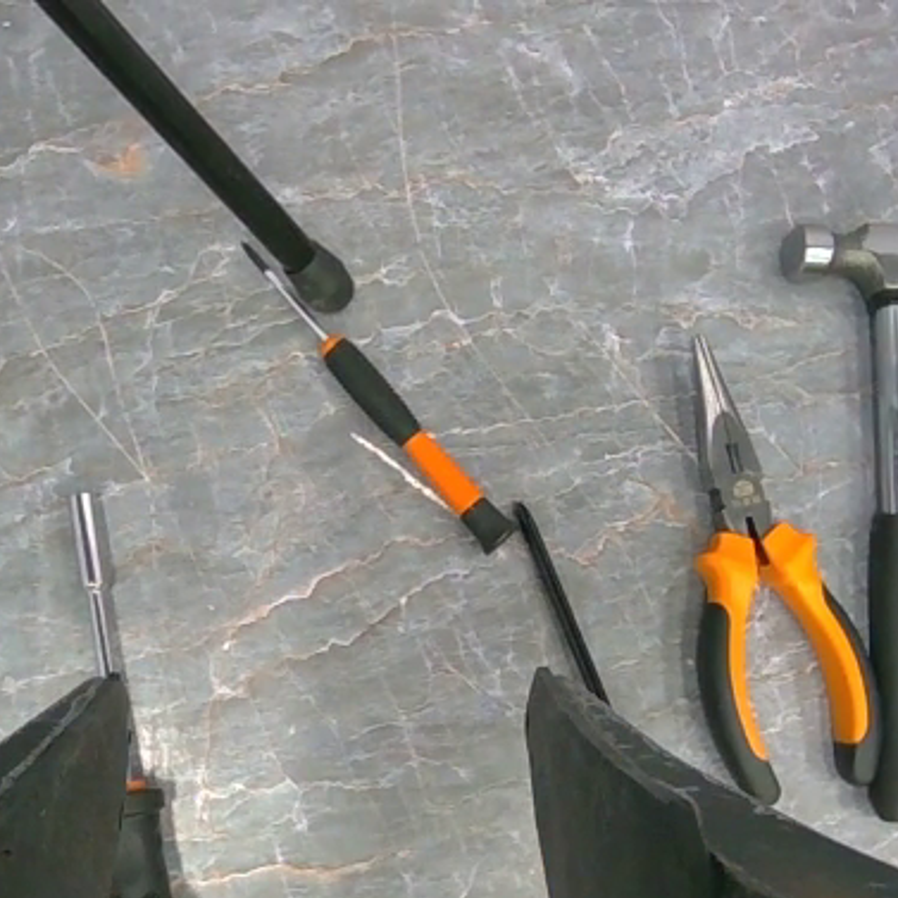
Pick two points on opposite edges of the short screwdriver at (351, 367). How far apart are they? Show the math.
Physical size ≈ 14.1 cm
Opposite edges: (244, 243), (501, 541)
Size in pixels = sqrt((501 - 244)^2 + (541 - 243)^2) = 394 px
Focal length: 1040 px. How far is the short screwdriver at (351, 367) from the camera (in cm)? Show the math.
Depth = focal length * physical size / size in pixels = 1040 * 14.1 / 394 = 37.2 cm
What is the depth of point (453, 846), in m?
0.35
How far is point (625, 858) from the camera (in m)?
0.10
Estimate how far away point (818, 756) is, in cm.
36.1
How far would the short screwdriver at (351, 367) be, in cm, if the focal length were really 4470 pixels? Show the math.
Depth = focal length * physical size / size in pixels = 4470 * 14.1 / 394 = 160.0 cm
